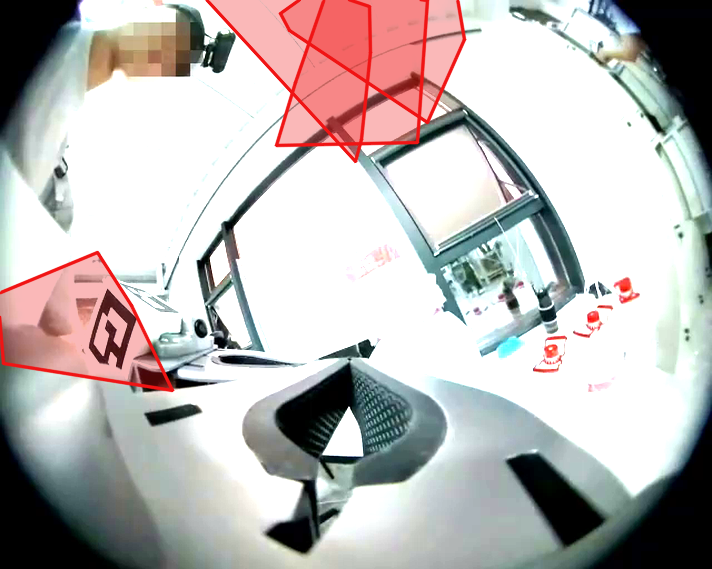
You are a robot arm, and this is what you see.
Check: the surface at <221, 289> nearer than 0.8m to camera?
no
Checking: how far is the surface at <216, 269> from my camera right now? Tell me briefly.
2.00m from the camera.
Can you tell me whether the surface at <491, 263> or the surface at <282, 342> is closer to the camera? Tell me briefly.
I'd say the surface at <491, 263>.
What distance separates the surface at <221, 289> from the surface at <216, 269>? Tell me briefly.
Around 0.49m, point to point.
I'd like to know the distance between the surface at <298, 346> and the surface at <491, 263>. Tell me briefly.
1.71m
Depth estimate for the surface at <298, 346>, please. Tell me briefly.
Around 1.41m.
